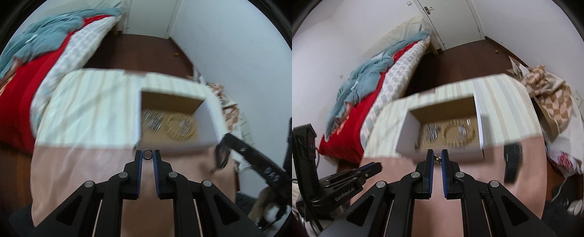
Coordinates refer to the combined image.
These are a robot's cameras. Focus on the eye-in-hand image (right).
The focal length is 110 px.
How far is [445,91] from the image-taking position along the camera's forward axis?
382 millimetres

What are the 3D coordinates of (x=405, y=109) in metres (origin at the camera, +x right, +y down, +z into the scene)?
(-0.123, -0.054, 0.418)

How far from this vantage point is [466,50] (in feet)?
5.17

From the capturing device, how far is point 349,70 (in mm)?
2082

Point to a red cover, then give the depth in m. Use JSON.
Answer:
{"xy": [352, 125], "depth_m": 0.473}

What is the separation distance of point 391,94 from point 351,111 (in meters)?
0.41

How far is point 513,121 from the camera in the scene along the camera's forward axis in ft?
0.72

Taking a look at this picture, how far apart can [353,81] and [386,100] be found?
0.70 meters

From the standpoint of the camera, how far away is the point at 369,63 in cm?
87.4

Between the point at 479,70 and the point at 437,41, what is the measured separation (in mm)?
1318

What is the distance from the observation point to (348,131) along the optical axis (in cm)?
47.2

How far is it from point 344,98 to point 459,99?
105.9 cm

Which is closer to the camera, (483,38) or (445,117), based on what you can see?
(445,117)

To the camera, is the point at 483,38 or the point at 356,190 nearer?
the point at 356,190

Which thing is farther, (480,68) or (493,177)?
(480,68)

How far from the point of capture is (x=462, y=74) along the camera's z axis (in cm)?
119.2

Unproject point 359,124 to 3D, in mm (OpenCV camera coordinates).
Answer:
(-377, 1, 450)

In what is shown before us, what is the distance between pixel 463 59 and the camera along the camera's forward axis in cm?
140.7
